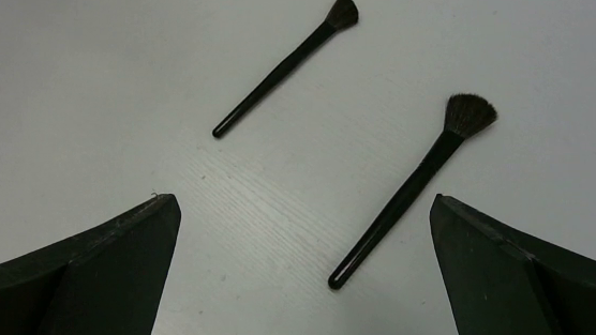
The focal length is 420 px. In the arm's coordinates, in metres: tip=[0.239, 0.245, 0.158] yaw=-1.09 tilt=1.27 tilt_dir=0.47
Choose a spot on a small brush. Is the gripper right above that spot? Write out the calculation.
Small brush: at (285, 75)
Going straight down, the gripper lands at: (300, 267)
Gap right in the image ~ -0.013 m
Gap up in the image ~ 0.155 m
Image right, in the arm's axes = (cos(yaw), sin(yaw)) = (cos(-1.09), sin(-1.09)) = (0.462, -0.887)
Image up, in the arm's axes = (-sin(yaw), cos(yaw)) = (0.887, 0.462)
Move = gap right * image right + gap up * image up = -0.013 * (0.462, -0.887) + 0.155 * (0.887, 0.462) = (0.131, 0.083) m
Goal = tip + move = (0.239, 0.245) + (0.131, 0.083) = (0.370, 0.328) m
Length of the move = sqrt(0.131**2 + 0.083**2) = 0.155 m
Lined up (within 0.02 m)? 0.155 >= 0.02, so no
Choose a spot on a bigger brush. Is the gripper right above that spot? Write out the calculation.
Bigger brush: at (413, 191)
Going straight down, the gripper lands at: (300, 267)
Gap right in the image ~ 0.082 m
Gap up in the image ~ 0.054 m
Image right, in the arm's axes = (cos(yaw), sin(yaw)) = (cos(-1.09), sin(-1.09)) = (0.462, -0.887)
Image up, in the arm's axes = (-sin(yaw), cos(yaw)) = (0.887, 0.462)
Move = gap right * image right + gap up * image up = 0.082 * (0.462, -0.887) + 0.054 * (0.887, 0.462) = (0.086, -0.048) m
Goal = tip + move = (0.239, 0.245) + (0.086, -0.048) = (0.325, 0.197) m
Length of the move = sqrt(0.086**2 + (-0.048)**2) = 0.098 m
Lined up (within 0.02 m)? 0.098 >= 0.02, so no
